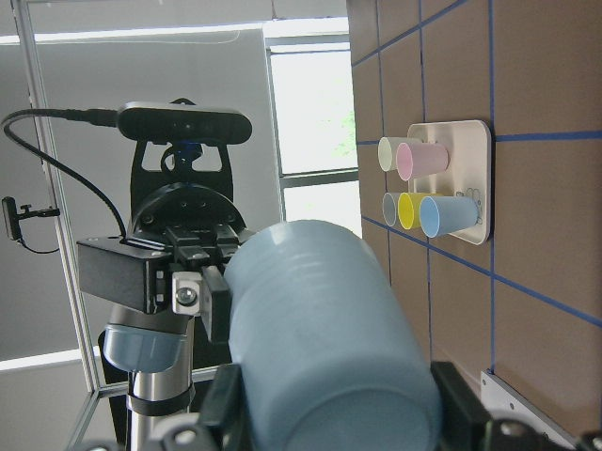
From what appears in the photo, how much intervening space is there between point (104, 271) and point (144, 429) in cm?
32.1

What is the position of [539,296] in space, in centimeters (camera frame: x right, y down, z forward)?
(35.3, 11.2, 65.8)

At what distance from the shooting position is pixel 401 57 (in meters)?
1.018

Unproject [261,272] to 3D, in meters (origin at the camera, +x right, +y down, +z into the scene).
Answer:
(-0.017, 0.018, 0.159)

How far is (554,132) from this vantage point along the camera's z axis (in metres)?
0.587

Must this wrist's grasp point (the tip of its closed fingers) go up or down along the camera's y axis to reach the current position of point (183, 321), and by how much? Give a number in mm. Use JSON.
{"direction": "down", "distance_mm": 30}

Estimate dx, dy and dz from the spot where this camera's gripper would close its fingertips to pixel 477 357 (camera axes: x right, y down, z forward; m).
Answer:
(0.325, 0.206, 0.695)

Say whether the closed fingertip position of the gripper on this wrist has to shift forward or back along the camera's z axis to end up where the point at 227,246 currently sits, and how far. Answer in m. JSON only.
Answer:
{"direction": "forward", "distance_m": 0.083}

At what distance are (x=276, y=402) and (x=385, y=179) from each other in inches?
44.81

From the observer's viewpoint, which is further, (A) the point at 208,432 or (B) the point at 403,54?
(B) the point at 403,54

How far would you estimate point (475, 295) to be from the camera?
835 mm

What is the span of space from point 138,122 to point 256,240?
15.8cm

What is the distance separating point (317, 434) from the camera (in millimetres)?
112

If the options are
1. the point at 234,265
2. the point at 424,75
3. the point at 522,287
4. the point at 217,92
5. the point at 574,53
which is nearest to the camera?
the point at 234,265

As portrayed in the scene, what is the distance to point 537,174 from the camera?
629 mm

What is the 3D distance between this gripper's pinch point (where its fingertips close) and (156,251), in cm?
12.8

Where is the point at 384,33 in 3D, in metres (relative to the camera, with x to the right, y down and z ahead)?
(0.197, -0.480, 1.100)

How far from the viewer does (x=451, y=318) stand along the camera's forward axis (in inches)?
37.05

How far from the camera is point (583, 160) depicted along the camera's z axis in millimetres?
547

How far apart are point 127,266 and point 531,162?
602 mm

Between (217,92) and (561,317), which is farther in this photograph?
(217,92)

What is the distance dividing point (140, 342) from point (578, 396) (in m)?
0.586

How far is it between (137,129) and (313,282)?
0.200 metres

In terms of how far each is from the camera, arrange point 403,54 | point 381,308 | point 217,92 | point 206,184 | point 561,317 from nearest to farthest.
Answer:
point 381,308, point 206,184, point 561,317, point 403,54, point 217,92

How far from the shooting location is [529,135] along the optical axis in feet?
2.092

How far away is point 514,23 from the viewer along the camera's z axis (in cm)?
63.5

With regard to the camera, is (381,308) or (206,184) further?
(206,184)
